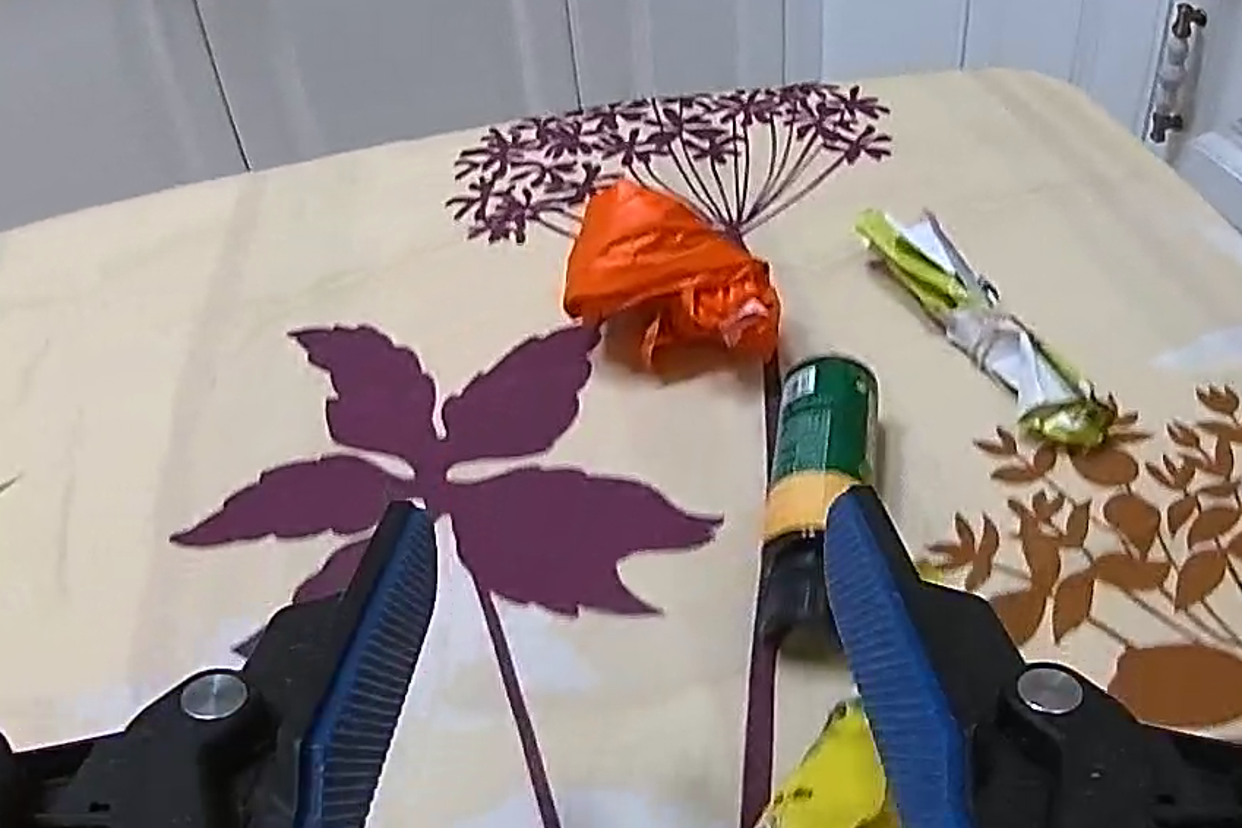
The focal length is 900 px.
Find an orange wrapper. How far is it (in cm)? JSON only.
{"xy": [644, 255], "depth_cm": 22.7}
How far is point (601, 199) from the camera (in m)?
0.235
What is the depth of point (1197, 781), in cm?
6.5
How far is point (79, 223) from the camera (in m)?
0.339
